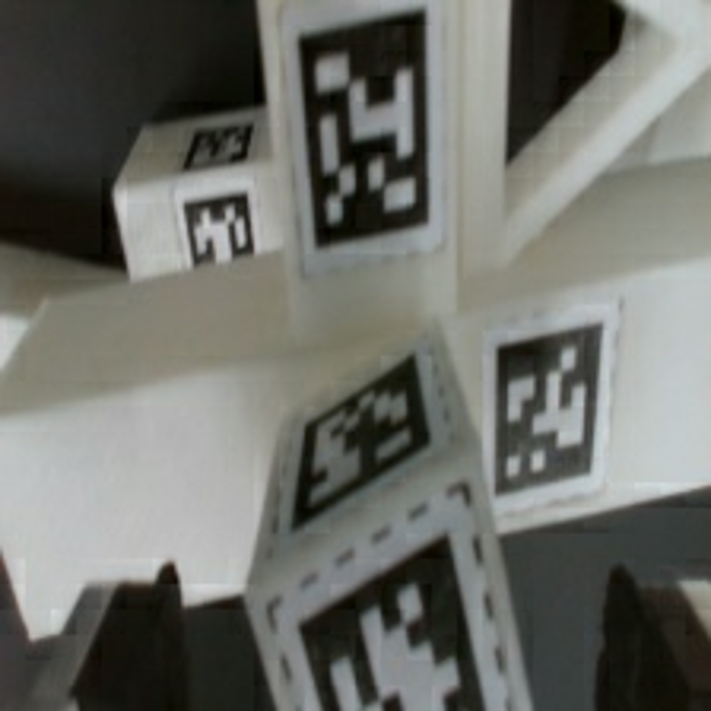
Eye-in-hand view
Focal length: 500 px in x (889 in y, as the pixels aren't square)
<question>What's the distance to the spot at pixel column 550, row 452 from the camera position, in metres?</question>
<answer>0.101 m</answer>
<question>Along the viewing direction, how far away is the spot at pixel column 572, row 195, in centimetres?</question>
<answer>9.7 cm</answer>
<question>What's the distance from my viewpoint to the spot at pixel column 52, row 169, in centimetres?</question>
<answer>17.5 cm</answer>
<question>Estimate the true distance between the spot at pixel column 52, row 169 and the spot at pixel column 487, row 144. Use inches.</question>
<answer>6.1 in</answer>
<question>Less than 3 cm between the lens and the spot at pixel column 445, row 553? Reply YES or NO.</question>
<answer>NO</answer>
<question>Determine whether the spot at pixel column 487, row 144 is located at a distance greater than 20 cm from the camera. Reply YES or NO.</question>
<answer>NO</answer>
